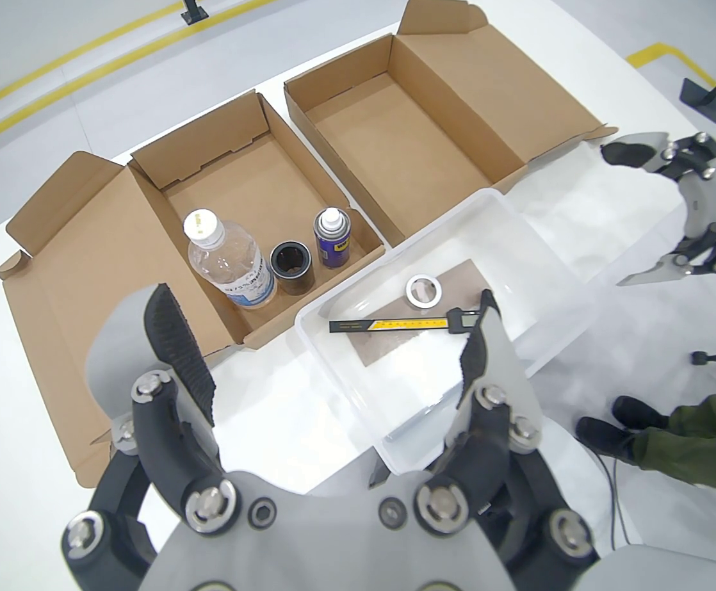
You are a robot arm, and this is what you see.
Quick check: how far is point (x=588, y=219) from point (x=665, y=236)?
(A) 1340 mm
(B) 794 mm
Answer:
(A) 1340 mm
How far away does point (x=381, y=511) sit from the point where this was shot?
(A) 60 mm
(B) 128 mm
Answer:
(A) 60 mm
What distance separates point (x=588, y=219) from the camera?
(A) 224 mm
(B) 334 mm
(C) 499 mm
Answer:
(C) 499 mm
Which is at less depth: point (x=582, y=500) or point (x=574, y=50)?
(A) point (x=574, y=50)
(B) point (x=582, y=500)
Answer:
(A) point (x=574, y=50)
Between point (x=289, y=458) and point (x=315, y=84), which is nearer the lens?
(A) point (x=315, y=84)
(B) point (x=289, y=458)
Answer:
(B) point (x=289, y=458)
